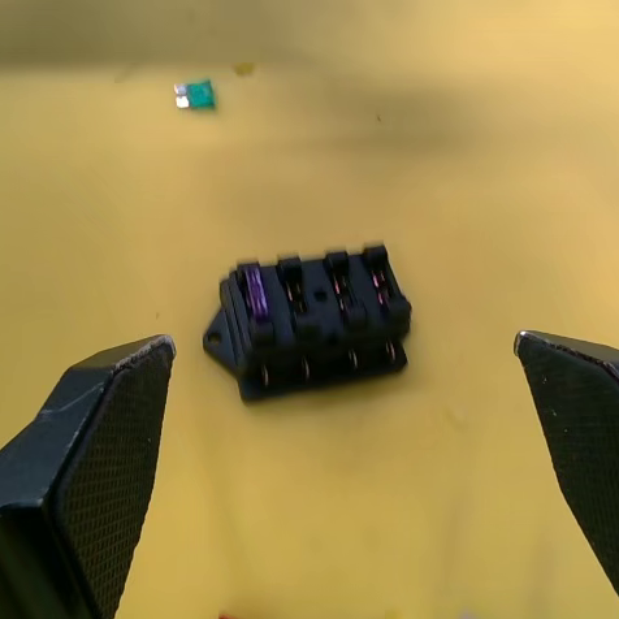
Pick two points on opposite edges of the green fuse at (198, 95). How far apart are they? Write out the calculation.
Real size ≈ 2.0 cm
Edges: (175, 98), (214, 94)
Apparent size = √((214 − 175)² + (98 − 94)²) = 39 px
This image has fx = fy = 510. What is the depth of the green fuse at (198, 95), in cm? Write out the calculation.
Distance from the camera = focal length × real size ÷ apparent size = 510 × 2.0 ÷ 39 = 26.2 cm
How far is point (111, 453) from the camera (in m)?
0.070
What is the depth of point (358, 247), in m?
0.226
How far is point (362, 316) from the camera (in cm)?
17.8
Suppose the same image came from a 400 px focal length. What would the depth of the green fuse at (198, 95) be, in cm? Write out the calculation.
Distance from the camera = focal length × real size ÷ apparent size = 400 × 2.0 ÷ 39 = 20.5 cm
